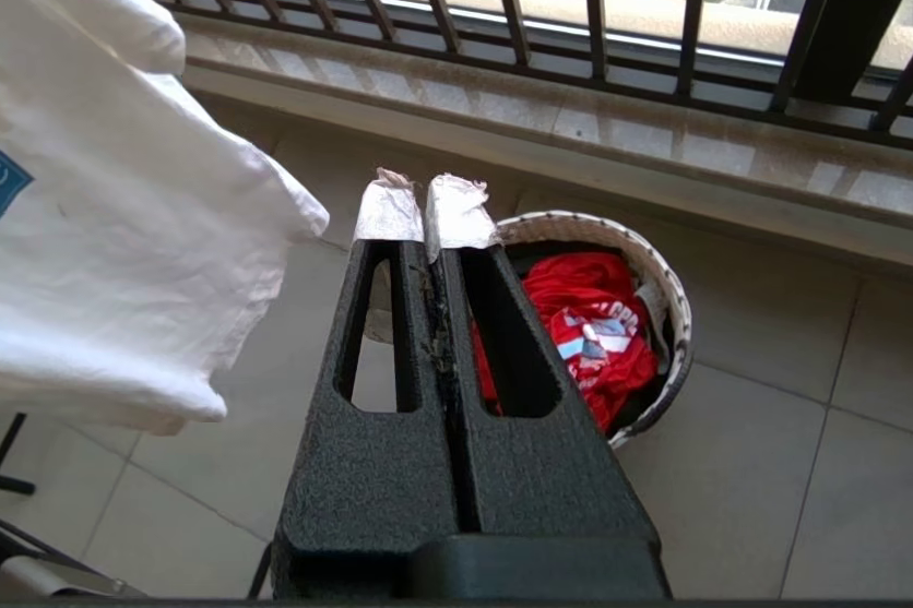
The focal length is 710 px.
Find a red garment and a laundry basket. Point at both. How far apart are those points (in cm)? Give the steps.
Red garment: at (578, 285), depth ≈ 101.0 cm
Laundry basket: at (544, 225), depth ≈ 107.1 cm
Difference in the image plane ≈ 9.2 cm
Depth difference = 107.1 − 101.0 = 6.1 cm
Total distance = √(difference in the image plane² + depth difference²) = √(9.2² + 6.1²) = 11.0 cm
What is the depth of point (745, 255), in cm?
122.0
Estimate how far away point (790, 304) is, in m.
1.169
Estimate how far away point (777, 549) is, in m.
1.053
